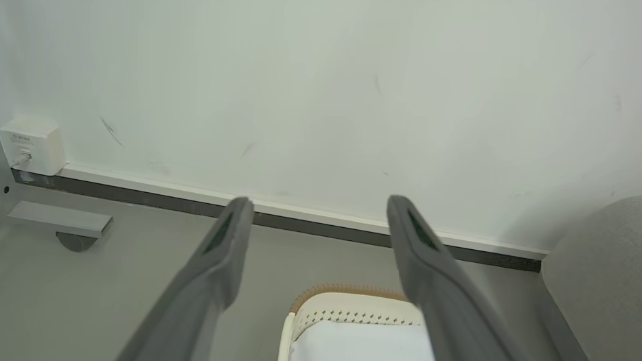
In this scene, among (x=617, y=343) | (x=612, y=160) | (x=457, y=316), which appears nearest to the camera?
(x=457, y=316)

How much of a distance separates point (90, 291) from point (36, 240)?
0.551ft

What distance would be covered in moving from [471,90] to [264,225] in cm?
50.2

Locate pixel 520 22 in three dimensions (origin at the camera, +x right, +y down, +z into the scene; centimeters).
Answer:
(30.9, -24.5, 51.7)

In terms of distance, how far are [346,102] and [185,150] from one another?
32.7 cm

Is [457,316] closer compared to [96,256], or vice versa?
[457,316]

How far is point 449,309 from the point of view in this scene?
0.07 m

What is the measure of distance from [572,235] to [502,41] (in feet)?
1.25

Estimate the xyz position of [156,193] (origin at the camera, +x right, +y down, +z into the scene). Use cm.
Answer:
(-34.8, 2.8, 69.8)

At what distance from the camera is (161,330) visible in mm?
63

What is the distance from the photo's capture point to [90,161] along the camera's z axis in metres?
0.67

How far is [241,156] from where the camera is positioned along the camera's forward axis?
2.173 ft

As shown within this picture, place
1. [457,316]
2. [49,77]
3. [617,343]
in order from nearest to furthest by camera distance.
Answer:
[457,316] < [617,343] < [49,77]

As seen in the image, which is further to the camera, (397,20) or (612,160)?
(612,160)

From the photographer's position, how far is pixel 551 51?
1.772ft

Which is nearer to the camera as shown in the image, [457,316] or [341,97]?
[457,316]

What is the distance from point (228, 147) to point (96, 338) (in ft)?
1.26

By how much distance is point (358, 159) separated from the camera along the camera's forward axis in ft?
2.18

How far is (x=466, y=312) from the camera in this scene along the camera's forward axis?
68 millimetres

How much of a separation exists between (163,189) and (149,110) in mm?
174

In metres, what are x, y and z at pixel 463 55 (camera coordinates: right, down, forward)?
(0.232, -0.204, 0.546)

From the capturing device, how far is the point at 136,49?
1.780 feet

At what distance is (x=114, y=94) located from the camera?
1.925ft
